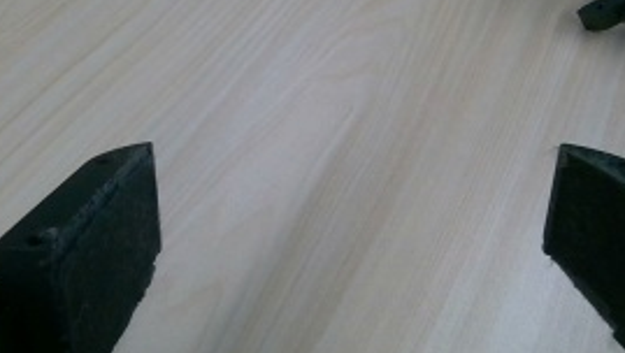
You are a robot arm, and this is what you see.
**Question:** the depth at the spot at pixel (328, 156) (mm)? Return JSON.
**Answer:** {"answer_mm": 253}

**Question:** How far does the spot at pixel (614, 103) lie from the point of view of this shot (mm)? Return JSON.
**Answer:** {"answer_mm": 281}

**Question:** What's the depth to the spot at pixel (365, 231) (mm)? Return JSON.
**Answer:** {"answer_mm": 239}

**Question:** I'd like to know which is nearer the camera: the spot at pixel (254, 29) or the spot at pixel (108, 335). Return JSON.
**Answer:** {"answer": "spot at pixel (108, 335)"}

